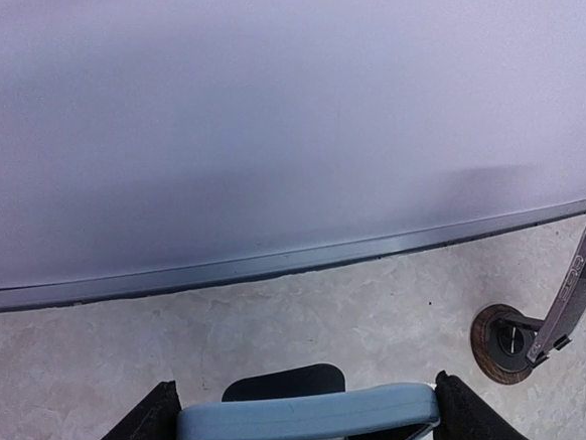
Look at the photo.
(1) Which one is farther, camera-wise: the blue case at (308, 416) or the spot at pixel (513, 122)?
Solution: the spot at pixel (513, 122)
(2) The spot at pixel (241, 270) — depth? Report lengths in mm.
Solution: roughly 348 mm
(3) I'd like the distance from the camera to the spot at pixel (518, 386). Report lengths in mm.
Solution: roughly 297 mm
(4) Which is farther out, the spot at pixel (72, 15) or the spot at pixel (42, 265)?
Solution: the spot at pixel (42, 265)
(5) Is the spot at pixel (107, 108) set back farther from the camera than the spot at pixel (467, 82)? Write 1 for yes and 0 for no.
Solution: 0
